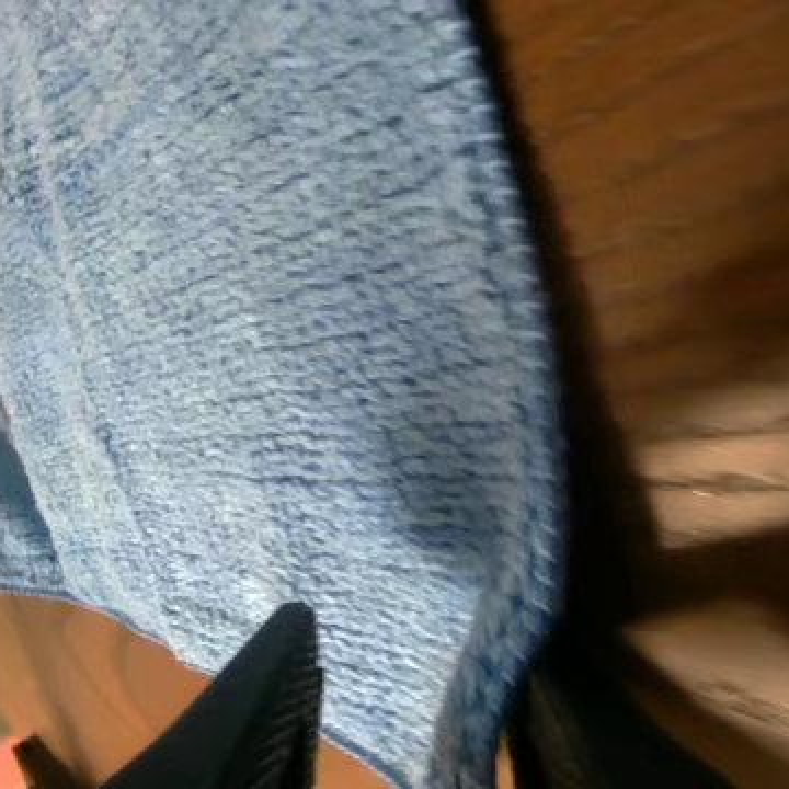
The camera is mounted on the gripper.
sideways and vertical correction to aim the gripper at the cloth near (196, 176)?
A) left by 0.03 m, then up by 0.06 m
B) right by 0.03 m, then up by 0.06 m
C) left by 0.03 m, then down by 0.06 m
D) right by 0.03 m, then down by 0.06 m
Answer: A) left by 0.03 m, then up by 0.06 m
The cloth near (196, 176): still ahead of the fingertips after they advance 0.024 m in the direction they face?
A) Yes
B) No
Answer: A) Yes
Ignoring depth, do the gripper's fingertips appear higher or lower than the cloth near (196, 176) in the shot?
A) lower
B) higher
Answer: A) lower
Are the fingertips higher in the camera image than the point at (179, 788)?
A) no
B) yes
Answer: B) yes
